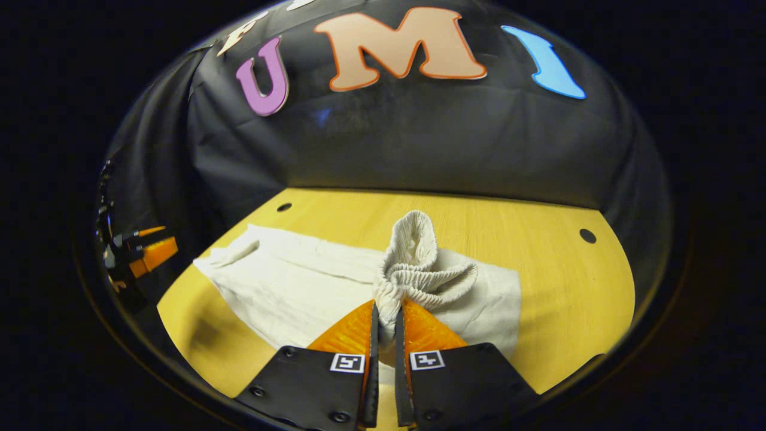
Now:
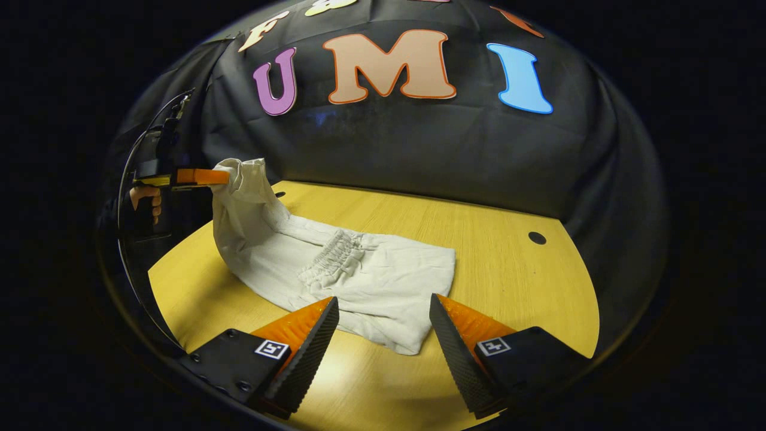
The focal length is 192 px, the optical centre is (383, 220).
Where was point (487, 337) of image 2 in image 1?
on the gripper
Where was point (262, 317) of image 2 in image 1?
hidden
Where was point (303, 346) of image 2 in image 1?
on the gripper
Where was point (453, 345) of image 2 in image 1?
on the gripper
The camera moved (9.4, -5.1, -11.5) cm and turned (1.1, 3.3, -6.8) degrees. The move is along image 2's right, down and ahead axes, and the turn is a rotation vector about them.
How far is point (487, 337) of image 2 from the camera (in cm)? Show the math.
In image 1: it moves with the camera, so can't triangulate
Estimated depth ≈ 7.6 cm
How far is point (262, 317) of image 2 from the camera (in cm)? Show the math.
In image 1: hidden, so can't triangulate
Estimated depth ≈ 23.3 cm
